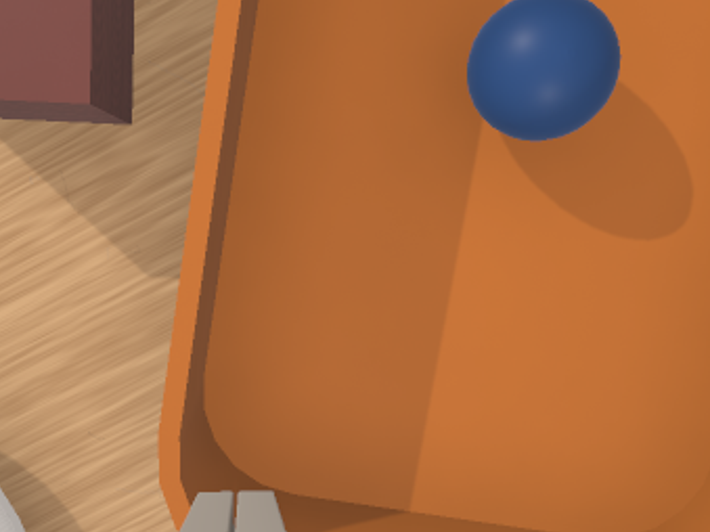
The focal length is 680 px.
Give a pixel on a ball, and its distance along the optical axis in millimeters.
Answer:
[543,65], 194 millimeters

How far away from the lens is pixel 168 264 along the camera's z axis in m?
0.231

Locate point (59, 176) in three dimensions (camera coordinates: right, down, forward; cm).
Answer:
(-10.1, -3.0, 22.4)

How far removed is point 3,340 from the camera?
0.227 metres

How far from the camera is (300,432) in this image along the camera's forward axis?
239mm

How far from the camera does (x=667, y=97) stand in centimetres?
24.2

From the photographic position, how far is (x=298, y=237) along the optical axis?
23.2 cm

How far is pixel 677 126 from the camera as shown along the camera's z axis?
243 mm

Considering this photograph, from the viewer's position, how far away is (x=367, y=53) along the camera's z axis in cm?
22.9

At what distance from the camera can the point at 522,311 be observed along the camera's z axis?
243 mm

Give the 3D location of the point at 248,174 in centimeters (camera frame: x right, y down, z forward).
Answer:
(-3.7, -3.1, 22.8)

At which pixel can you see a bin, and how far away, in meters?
(602,287), 0.246 meters
